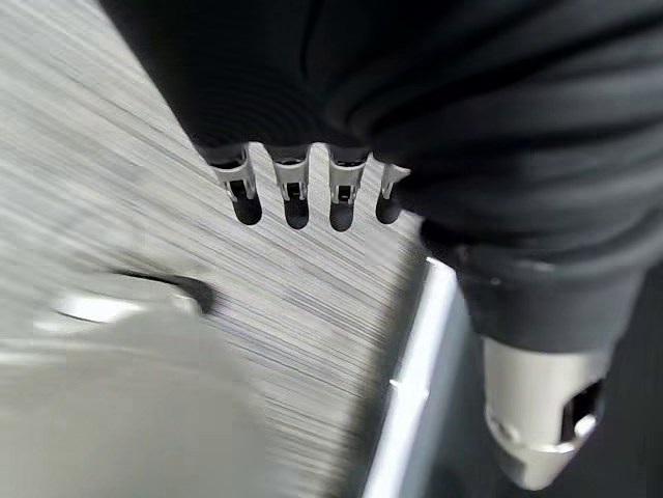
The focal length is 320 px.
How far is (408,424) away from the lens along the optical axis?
1.871 feet

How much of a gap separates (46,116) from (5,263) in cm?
23.4

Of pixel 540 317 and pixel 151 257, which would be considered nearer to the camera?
pixel 540 317

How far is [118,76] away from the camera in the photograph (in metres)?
0.548

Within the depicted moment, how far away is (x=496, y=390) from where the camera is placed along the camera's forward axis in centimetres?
7.9

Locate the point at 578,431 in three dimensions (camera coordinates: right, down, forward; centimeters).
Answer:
(5.8, 3.9, 7.8)

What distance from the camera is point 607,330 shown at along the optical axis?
63 mm

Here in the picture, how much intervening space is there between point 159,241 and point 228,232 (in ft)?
0.379

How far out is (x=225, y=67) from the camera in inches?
2.46

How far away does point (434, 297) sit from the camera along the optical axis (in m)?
0.608

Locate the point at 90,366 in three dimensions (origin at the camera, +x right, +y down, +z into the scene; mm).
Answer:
(-156, 62, 203)

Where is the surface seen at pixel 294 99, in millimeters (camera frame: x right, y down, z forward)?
(-9, -36, 68)

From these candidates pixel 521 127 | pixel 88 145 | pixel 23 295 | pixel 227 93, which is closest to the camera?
pixel 521 127

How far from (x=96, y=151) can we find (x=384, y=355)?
0.656 meters

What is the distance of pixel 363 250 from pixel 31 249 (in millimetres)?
572

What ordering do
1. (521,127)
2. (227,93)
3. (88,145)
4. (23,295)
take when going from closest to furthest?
(521,127) → (227,93) → (23,295) → (88,145)

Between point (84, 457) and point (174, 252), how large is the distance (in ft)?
1.526

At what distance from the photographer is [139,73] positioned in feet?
1.845

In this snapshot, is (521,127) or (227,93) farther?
(227,93)

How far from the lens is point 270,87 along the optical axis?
0.066m

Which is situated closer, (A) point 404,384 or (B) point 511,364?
(B) point 511,364

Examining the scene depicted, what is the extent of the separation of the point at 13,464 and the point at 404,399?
52.8 centimetres

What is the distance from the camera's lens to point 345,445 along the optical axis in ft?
2.225
